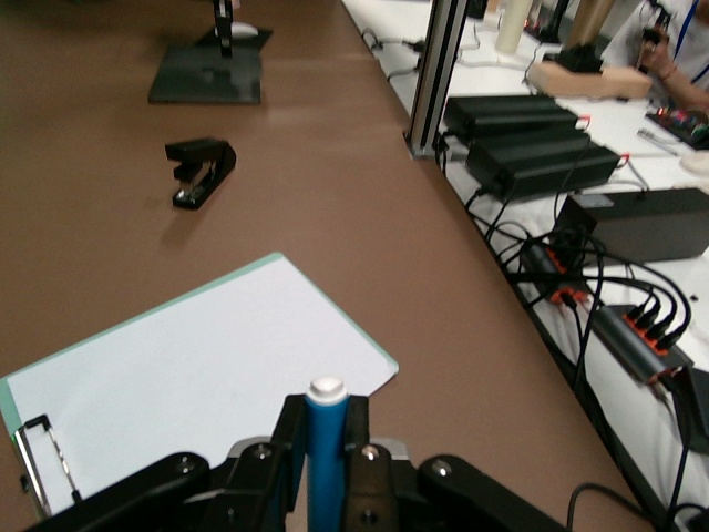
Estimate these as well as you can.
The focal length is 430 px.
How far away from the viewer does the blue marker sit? Approximately 14.2 cm.
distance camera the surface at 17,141 Approximately 67.7 cm.
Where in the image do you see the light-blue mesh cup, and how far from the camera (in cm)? I can't answer that: there isn't a light-blue mesh cup in the photo.
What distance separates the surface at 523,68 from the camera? Approximately 123.6 cm.
